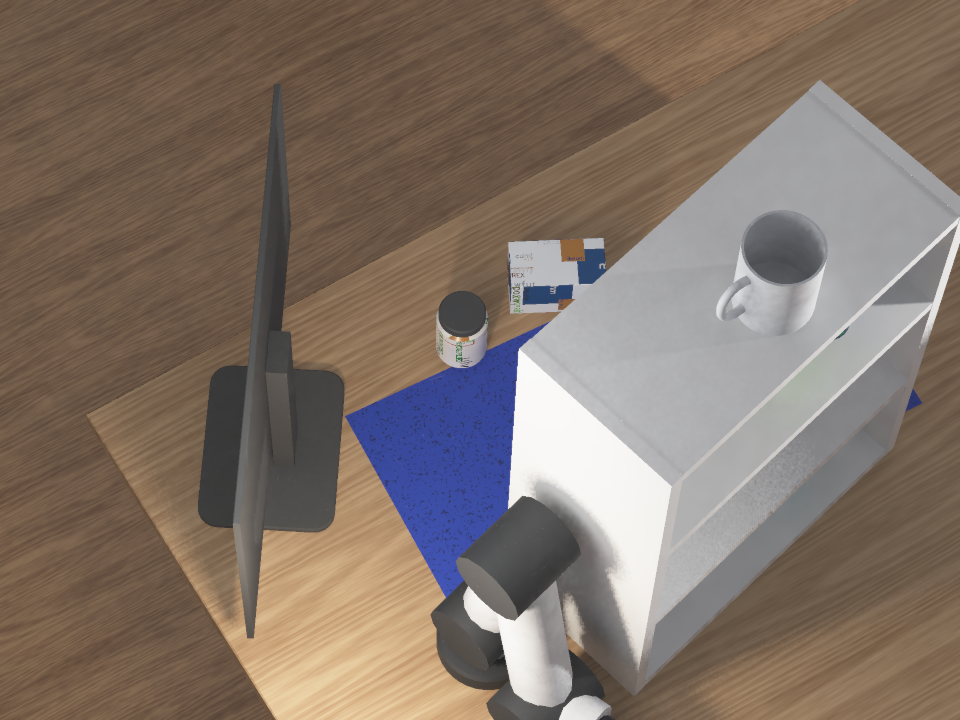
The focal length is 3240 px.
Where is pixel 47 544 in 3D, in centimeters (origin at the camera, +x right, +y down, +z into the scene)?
(-66.8, 28.5, 501.1)

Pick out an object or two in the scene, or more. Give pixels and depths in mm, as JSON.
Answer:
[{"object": "mug", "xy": [776, 274], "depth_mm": 3463}, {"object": "monitor", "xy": [274, 411], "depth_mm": 3890}]

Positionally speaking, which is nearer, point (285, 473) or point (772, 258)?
point (772, 258)

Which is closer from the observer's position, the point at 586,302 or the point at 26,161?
the point at 586,302

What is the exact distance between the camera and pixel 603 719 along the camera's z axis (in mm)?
3798

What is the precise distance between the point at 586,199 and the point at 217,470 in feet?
2.00

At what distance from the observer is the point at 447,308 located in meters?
4.04

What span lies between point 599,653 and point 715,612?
0.16m

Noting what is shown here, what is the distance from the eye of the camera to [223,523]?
400.2 centimetres

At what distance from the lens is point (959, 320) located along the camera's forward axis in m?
4.16

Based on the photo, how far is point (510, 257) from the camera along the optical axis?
410.0cm

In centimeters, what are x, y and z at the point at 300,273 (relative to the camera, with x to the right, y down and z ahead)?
(-28.9, -13.9, 522.6)

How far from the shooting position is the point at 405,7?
5451 millimetres

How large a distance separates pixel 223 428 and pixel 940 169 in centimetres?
100.3

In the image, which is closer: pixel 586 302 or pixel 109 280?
pixel 586 302

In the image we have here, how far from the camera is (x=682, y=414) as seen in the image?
3393mm

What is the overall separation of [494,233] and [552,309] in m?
0.14

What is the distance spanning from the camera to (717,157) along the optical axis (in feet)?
13.96
